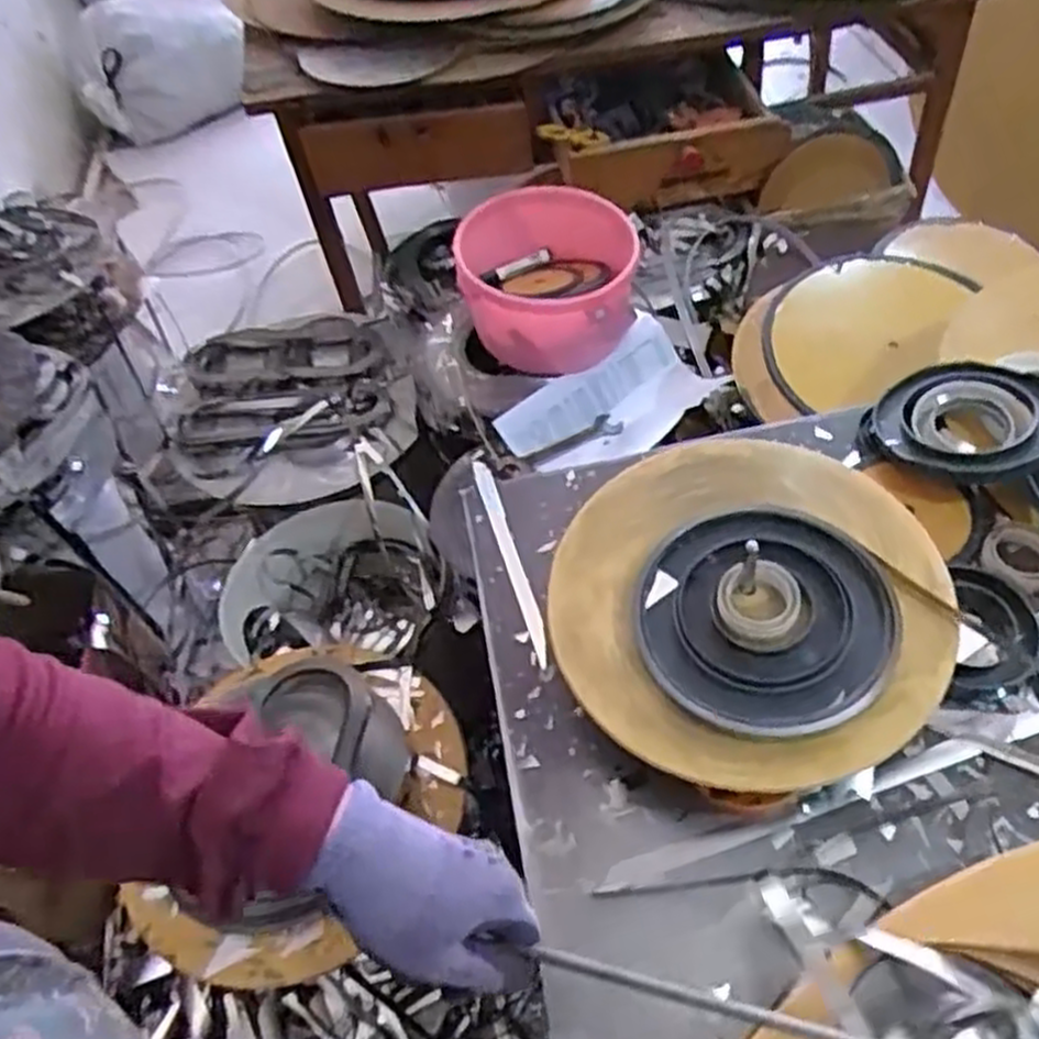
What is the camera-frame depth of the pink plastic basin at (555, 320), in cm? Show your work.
Edge pixels: (545, 186), (545, 376)
Actual size across the view ≈ 23.2 cm
Size in pixels = 376 − 186 = 190 px
Focal length ≈ 860 px
Depth = focal length × actual size / size in pixels = 860 × 23.2 / 190 = 105.0 cm
